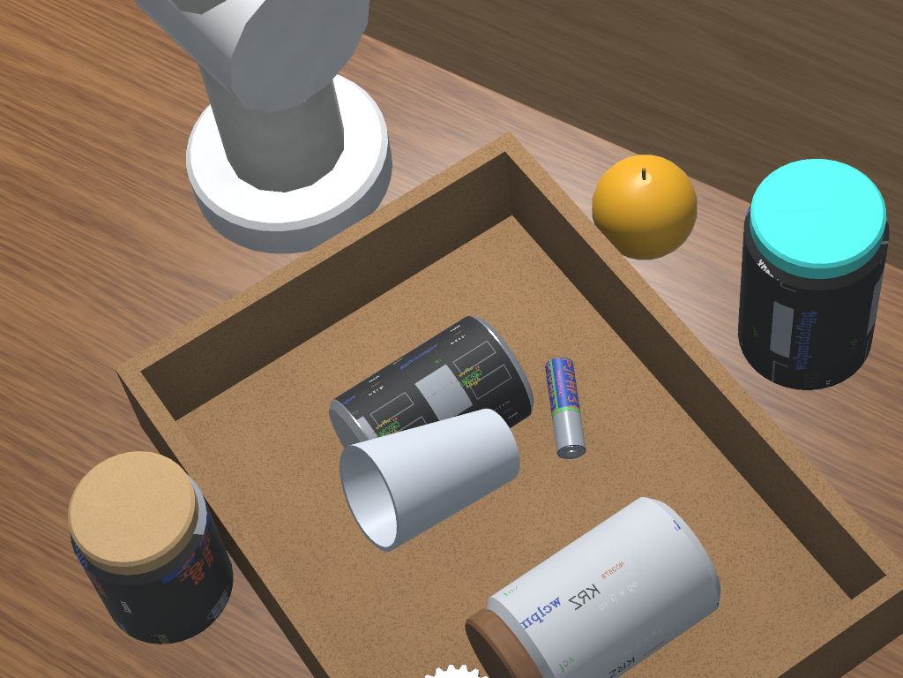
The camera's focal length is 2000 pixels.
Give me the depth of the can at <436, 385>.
121.7 centimetres
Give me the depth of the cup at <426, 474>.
115.2 centimetres
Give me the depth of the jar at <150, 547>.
113.7 centimetres
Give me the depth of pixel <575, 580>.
113.4 centimetres
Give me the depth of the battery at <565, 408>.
126.3 centimetres
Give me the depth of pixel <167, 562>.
114.5 centimetres
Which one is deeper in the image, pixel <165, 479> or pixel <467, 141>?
pixel <467, 141>
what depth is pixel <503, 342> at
123.0 centimetres
